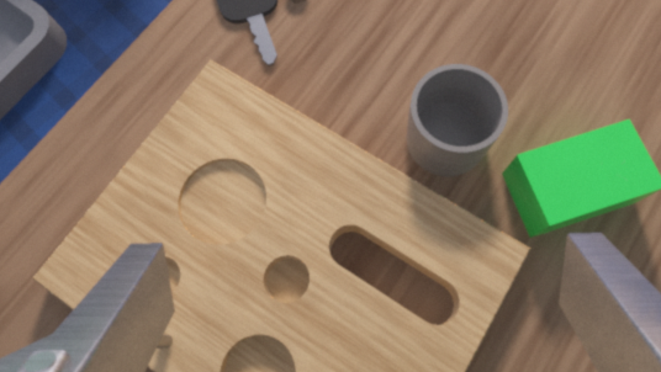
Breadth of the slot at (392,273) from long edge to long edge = 1.6 centimeters
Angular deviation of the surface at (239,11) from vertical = 89°
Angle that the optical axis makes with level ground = 74°
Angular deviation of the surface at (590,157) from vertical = 90°
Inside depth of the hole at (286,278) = 0.8 centimeters
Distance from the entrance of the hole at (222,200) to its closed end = 0.3 centimeters
